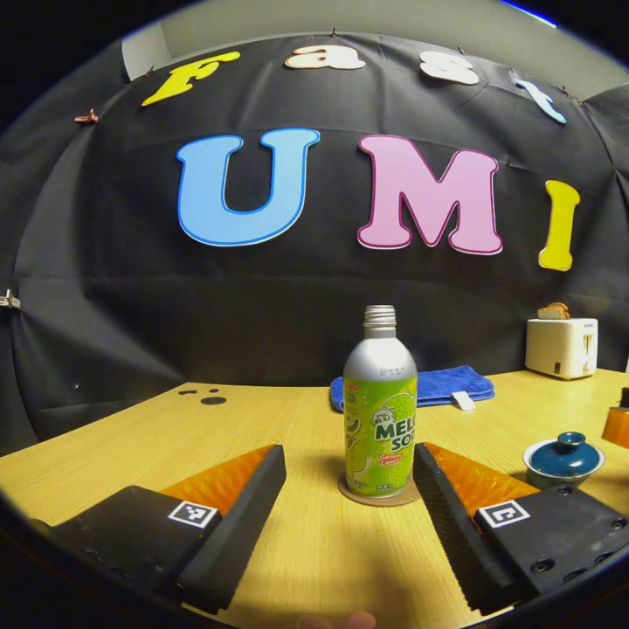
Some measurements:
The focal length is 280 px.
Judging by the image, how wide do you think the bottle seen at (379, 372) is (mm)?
58 millimetres

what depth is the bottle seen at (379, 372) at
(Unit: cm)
20.2 centimetres

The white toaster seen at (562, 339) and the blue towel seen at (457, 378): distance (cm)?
31.8 centimetres

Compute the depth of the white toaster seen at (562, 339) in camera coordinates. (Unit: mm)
559 millimetres

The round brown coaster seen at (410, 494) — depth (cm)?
20.7 centimetres

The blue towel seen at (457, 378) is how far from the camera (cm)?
57.3 centimetres

